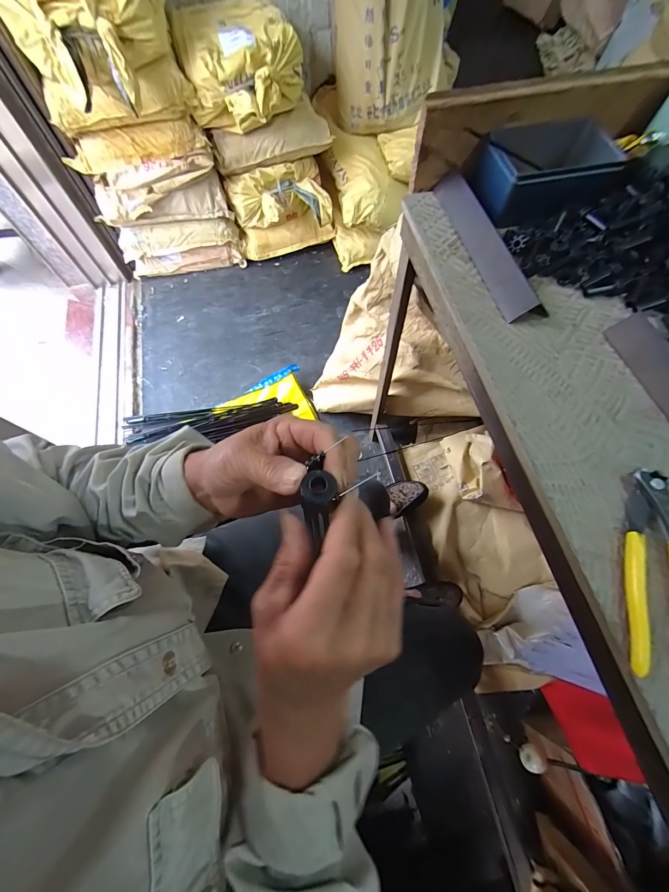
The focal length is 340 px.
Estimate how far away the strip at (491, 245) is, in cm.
42.2
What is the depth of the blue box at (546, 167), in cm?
43.5
